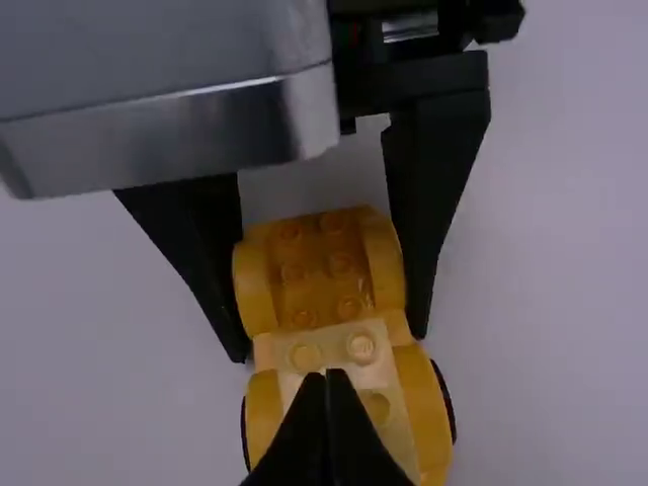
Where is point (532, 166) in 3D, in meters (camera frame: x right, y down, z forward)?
(0.093, -0.037, 0.178)

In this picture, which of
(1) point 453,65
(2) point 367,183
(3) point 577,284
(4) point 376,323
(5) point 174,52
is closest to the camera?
(5) point 174,52

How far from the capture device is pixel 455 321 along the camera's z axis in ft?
0.49

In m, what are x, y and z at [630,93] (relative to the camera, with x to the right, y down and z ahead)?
(0.149, -0.075, 0.192)

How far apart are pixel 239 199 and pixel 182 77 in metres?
0.12

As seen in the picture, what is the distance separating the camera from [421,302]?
0.13 m

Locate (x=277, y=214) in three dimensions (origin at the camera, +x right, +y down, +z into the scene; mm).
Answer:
(-21, -15, 178)

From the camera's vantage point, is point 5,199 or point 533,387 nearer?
point 533,387

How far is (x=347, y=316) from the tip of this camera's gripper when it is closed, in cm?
3.2

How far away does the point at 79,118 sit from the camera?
41mm

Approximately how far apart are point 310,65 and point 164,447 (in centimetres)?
14.2

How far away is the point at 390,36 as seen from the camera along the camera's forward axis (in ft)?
0.33

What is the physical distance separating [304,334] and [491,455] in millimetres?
74

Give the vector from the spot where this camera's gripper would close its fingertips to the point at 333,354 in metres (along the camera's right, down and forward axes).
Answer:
(0.002, -0.003, 0.022)

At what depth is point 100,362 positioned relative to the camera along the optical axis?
0.15 metres

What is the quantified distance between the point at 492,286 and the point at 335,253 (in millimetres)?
68

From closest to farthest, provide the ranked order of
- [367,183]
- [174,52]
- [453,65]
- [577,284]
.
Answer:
[174,52] < [453,65] < [577,284] < [367,183]

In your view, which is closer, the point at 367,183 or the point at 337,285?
the point at 337,285

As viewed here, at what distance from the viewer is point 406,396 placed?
10.9 centimetres

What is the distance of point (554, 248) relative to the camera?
0.523 feet

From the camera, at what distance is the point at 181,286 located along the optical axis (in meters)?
0.17

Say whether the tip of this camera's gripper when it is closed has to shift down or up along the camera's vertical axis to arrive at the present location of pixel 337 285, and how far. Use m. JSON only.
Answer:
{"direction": "up", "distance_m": 0.023}

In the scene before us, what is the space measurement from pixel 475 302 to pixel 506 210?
4.5cm

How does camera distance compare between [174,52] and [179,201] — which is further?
[179,201]

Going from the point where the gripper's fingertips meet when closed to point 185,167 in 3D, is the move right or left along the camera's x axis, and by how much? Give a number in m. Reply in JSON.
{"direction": "left", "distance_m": 0.017}

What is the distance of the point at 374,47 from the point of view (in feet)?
0.30

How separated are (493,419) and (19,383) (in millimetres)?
176
